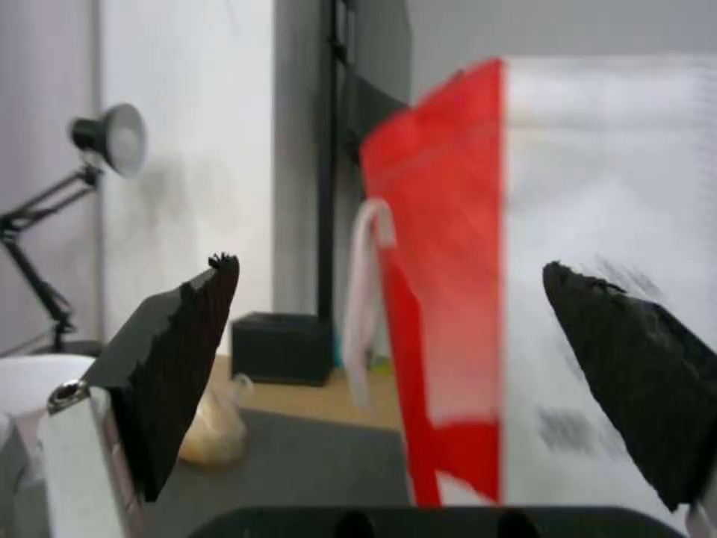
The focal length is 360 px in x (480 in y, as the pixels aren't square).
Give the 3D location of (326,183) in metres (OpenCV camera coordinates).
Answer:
(-0.087, -0.169, 0.972)

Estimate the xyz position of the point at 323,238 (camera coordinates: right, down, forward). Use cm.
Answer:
(-9.7, -6.0, 99.3)

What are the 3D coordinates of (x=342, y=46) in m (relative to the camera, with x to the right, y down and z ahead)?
(-0.045, -0.445, 0.975)

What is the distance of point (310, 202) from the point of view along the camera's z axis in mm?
1089

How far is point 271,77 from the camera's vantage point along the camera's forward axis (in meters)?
0.888

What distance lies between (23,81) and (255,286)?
82.3 cm

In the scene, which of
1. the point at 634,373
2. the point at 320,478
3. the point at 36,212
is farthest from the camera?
the point at 36,212

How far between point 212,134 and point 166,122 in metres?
0.147

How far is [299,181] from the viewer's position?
3.343ft

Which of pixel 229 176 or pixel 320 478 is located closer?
pixel 320 478

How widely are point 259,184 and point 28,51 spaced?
75.7 centimetres

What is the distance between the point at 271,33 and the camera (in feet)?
2.902

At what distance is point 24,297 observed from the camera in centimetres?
105.6

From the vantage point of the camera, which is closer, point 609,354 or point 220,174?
point 609,354

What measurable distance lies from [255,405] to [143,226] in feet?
1.926

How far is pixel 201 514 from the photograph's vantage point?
1.373ft

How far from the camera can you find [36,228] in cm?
102.8

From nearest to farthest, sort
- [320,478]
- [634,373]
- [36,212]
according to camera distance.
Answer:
[634,373] < [320,478] < [36,212]

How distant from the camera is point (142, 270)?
1008mm

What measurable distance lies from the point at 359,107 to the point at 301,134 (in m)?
0.183

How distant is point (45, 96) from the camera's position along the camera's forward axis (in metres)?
1.016

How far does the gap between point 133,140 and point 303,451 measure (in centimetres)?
67.8
